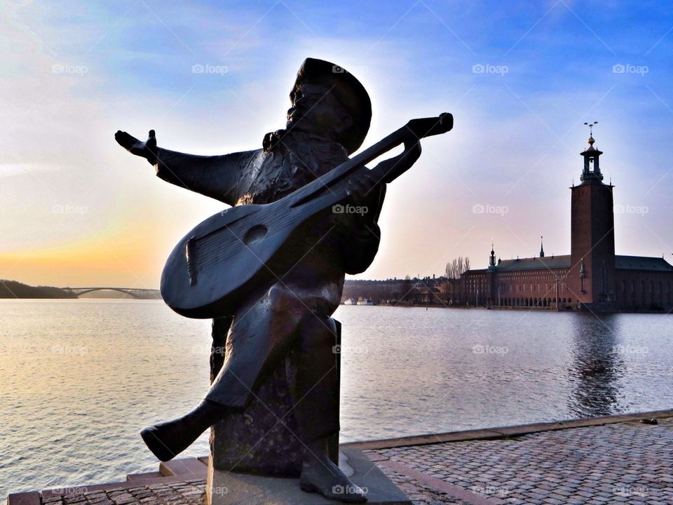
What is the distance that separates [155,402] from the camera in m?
11.0

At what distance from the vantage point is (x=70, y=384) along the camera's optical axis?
537 inches

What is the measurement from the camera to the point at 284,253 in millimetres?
3039

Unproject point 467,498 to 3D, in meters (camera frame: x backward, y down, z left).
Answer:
(-4.53, 1.81, -0.97)

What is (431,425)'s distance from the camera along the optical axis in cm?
898

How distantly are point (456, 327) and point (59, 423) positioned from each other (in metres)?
35.0

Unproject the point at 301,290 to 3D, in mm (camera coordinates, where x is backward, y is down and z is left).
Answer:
(-3100, 193, 179)

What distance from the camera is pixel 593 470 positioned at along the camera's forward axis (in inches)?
222

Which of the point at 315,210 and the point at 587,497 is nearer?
the point at 315,210

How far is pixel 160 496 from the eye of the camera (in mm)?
4238

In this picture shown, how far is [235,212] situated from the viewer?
3193mm

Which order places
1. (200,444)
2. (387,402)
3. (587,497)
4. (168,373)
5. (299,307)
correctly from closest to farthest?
1. (299,307)
2. (587,497)
3. (200,444)
4. (387,402)
5. (168,373)

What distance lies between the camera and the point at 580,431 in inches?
305

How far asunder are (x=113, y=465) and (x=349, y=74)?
572cm

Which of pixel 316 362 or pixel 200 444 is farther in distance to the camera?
pixel 200 444

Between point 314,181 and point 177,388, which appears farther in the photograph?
point 177,388

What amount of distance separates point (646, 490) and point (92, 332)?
34588 millimetres

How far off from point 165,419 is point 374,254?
6.95 m

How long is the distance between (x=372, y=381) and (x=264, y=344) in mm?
11117

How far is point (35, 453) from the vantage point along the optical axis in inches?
306

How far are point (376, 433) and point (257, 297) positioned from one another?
19.8 ft

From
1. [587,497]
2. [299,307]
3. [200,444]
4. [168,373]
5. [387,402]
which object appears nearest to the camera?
[299,307]

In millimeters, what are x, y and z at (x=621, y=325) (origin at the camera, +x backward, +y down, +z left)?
(-53000, 6269, -24623)
